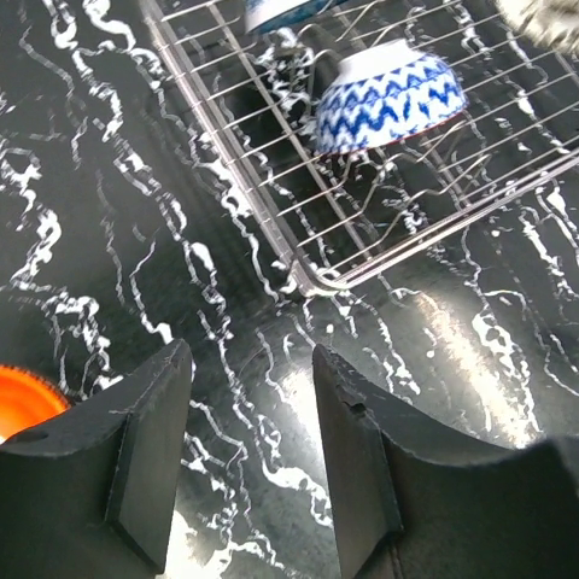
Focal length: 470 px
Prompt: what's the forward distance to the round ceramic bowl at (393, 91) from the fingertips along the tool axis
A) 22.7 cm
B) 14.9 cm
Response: A

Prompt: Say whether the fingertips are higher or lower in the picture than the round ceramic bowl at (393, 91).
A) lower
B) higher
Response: A

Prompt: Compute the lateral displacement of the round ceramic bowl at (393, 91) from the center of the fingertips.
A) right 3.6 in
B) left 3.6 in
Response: A

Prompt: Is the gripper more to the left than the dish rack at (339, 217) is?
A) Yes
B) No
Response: A

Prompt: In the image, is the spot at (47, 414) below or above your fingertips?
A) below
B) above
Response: A

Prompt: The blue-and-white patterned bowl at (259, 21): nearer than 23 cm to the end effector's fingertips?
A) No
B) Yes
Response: A

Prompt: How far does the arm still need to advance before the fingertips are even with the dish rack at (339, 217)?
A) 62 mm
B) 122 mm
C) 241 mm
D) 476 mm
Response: C

